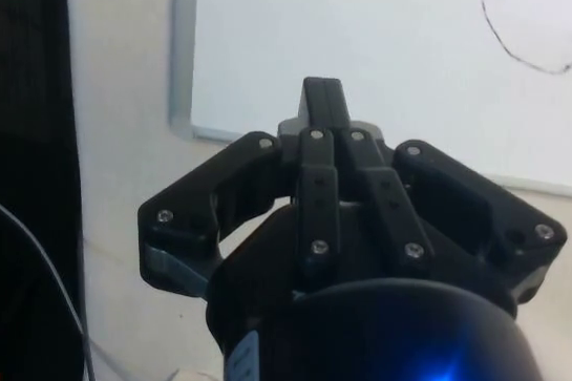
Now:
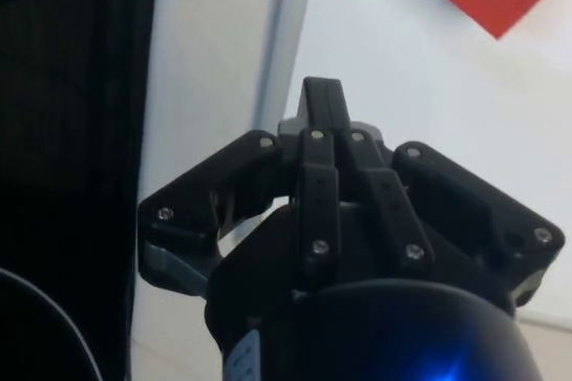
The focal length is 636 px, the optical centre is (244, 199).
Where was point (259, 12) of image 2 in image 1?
out of view
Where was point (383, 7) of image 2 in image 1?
out of view
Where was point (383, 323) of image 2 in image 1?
on the gripper
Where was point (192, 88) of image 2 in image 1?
out of view
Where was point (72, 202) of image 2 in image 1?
[42, 157]
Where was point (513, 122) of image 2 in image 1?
out of view
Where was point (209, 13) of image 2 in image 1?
out of view
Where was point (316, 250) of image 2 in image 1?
moved
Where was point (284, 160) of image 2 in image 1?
moved
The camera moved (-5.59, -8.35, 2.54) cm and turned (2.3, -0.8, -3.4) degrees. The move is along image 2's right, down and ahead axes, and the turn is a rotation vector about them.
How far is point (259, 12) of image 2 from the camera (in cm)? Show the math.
Match in image 1: out of view, so can't triangulate
Depth by eye: about 45.2 cm
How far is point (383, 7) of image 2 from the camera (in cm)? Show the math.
Match in image 1: out of view, so can't triangulate
Depth by eye: about 43.3 cm
